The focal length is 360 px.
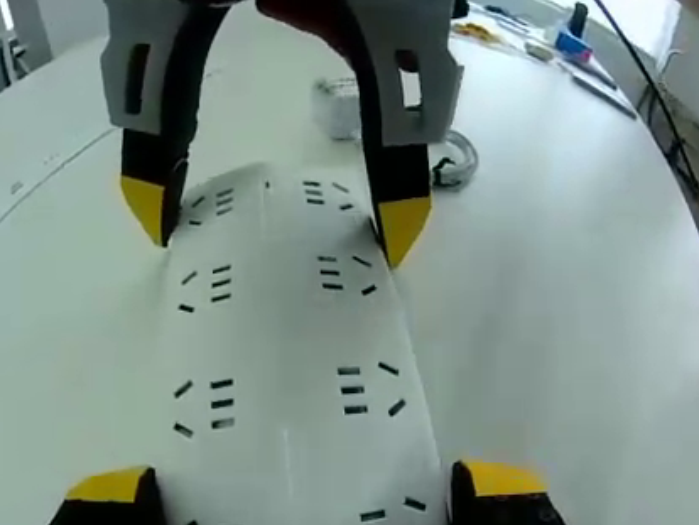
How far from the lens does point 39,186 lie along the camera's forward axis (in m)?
0.200

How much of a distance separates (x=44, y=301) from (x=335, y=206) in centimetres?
16.1

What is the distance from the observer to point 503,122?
304mm

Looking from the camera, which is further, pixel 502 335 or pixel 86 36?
pixel 86 36

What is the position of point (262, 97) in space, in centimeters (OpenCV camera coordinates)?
(-7.1, -14.8, 28.6)

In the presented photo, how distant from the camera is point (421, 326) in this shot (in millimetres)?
153

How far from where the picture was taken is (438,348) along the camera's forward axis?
147 millimetres

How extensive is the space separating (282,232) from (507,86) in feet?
1.319

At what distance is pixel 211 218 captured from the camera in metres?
0.144

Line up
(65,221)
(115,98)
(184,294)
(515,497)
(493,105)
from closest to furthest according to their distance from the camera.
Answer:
(515,497) < (115,98) < (184,294) < (65,221) < (493,105)

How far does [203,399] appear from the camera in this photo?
0.096 metres

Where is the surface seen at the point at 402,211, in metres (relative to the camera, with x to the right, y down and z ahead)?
(0.020, -0.019, 0.133)

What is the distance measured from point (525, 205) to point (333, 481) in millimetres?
211

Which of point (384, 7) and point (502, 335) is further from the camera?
point (502, 335)

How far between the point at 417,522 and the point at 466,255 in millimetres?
134

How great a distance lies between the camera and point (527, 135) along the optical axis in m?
0.295

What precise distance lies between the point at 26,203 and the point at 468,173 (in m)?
0.324

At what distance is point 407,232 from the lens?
0.141 metres

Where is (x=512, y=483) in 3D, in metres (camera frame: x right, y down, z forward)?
(0.048, 0.058, 0.077)

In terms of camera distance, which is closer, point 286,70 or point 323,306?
point 323,306

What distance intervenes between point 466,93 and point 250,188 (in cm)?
29.4

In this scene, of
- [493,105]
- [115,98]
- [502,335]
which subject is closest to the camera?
[115,98]

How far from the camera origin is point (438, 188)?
0.218 m
